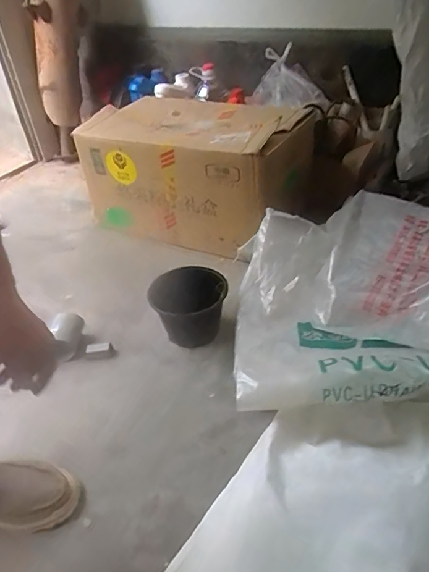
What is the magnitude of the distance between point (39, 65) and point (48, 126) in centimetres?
22.8

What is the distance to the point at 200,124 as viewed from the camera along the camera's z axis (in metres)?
1.295

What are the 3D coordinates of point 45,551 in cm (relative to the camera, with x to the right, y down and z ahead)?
(-25.2, 39.6, 66.7)

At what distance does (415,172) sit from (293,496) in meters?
1.039

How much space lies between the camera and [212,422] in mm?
800

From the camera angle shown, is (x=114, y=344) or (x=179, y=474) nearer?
(x=179, y=474)

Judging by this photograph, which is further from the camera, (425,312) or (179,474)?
(425,312)

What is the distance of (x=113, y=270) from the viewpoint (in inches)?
48.92

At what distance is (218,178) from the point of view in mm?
1080

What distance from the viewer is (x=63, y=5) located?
1.516m

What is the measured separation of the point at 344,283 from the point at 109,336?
1.736ft

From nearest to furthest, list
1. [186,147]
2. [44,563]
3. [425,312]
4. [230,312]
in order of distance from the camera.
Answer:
1. [44,563]
2. [425,312]
3. [230,312]
4. [186,147]

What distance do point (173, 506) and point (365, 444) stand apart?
318 millimetres

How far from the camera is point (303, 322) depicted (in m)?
0.936

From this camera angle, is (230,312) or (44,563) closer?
(44,563)

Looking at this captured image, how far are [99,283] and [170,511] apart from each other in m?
0.663

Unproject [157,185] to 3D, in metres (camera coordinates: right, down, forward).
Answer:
(-0.153, -0.270, 1.198)

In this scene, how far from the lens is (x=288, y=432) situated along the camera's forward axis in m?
0.727

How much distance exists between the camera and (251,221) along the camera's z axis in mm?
1096

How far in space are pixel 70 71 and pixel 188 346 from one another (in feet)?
3.925

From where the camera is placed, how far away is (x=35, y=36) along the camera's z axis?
5.134 ft

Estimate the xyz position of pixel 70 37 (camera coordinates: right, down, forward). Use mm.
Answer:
(-504, -871, 1571)

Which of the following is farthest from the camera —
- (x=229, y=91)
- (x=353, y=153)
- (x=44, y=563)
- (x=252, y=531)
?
(x=229, y=91)
